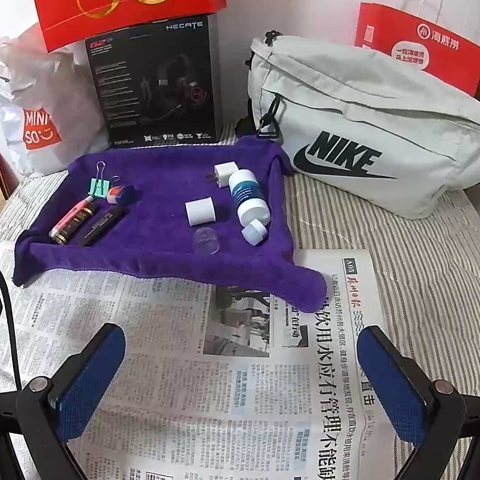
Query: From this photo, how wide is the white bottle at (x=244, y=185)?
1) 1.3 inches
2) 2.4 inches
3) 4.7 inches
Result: 1
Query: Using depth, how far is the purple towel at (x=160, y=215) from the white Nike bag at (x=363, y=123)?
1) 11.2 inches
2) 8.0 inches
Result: 1
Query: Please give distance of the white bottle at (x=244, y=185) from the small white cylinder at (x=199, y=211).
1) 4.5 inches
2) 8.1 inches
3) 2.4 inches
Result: 3
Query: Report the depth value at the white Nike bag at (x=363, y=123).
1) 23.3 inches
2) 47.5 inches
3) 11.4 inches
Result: 3
